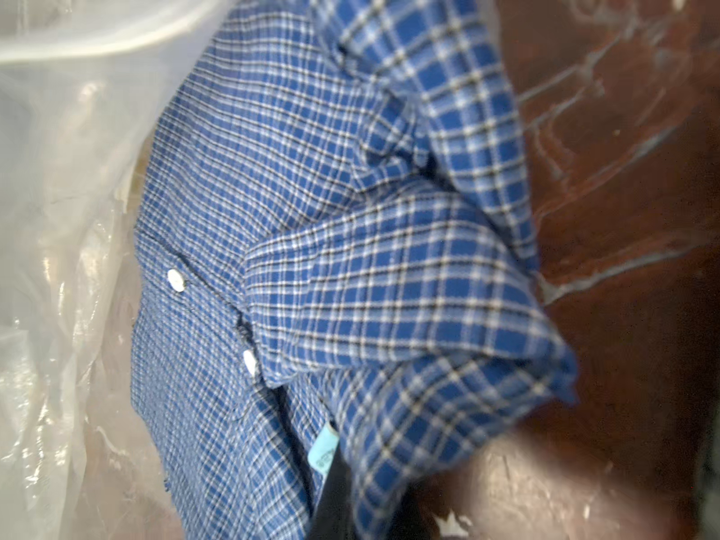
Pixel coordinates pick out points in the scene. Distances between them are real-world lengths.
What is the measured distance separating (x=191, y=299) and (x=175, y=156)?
0.080 meters

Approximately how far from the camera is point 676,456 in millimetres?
77

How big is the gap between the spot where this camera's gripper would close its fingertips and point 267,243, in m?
0.074

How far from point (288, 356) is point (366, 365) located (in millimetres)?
31

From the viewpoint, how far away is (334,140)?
10.0 cm

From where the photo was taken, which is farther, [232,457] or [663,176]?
[232,457]

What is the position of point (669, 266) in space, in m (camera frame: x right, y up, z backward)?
(0.080, 0.001, -0.076)

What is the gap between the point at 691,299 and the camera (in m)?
0.074

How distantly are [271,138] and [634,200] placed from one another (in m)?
0.121

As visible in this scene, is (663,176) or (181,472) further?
(181,472)

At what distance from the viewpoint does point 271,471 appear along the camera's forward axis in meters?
0.147

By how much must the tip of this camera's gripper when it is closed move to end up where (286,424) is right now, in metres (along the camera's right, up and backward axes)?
(-0.039, -0.020, -0.054)

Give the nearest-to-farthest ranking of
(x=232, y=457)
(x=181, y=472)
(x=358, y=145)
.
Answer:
(x=358, y=145), (x=232, y=457), (x=181, y=472)

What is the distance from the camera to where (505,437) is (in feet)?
0.333

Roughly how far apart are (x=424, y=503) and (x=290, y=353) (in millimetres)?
81

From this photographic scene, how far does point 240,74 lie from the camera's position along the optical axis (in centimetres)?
13.2

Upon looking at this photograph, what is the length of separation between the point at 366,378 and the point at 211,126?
14.1 centimetres

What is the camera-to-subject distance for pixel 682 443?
76 millimetres

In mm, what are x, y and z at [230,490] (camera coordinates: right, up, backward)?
(-72, -115, -170)

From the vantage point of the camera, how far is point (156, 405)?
22.9cm

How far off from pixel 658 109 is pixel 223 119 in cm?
16.1

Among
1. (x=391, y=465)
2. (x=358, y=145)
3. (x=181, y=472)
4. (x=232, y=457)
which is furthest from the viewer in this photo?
(x=181, y=472)

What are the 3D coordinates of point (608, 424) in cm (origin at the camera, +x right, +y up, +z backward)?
(7.1, -4.1, -8.5)

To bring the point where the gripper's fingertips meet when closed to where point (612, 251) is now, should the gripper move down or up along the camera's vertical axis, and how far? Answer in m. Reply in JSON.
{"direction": "up", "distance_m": 0.056}

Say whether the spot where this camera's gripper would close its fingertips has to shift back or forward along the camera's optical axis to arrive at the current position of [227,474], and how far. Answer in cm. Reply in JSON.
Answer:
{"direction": "forward", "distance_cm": 7.6}

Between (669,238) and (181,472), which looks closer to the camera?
(669,238)

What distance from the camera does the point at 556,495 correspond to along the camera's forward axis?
0.307 ft
